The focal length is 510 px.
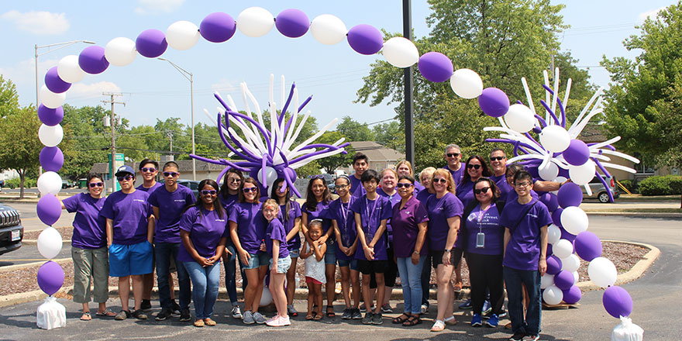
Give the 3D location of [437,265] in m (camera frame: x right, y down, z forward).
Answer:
(1.00, 0.99, 5.34)

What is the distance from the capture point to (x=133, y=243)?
574 centimetres

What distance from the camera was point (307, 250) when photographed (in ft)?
18.5

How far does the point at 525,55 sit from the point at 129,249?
24268 millimetres

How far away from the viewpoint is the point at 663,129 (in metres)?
19.1

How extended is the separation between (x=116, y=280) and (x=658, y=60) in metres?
21.2

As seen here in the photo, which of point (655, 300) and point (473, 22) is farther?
point (473, 22)

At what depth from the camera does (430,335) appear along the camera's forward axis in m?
5.03

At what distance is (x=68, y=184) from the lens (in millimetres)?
69125

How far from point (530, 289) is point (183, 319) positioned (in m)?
3.64

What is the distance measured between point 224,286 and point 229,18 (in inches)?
145

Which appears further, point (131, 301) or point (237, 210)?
point (131, 301)

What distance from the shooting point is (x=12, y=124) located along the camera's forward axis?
3145cm

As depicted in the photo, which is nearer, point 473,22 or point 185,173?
point 473,22

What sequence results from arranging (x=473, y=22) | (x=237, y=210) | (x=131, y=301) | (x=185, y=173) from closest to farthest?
(x=237, y=210) < (x=131, y=301) < (x=473, y=22) < (x=185, y=173)

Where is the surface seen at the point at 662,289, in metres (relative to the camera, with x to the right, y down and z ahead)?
(4.19, 1.55, 6.70)

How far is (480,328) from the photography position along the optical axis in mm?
5254

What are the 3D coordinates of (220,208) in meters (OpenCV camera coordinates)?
(-1.29, 0.40, 5.50)

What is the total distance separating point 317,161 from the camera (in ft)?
159

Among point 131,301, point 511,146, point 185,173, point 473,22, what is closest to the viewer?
point 131,301

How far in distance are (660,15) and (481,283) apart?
22.2 meters

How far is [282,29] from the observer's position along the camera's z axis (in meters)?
5.51

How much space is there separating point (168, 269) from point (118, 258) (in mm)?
551
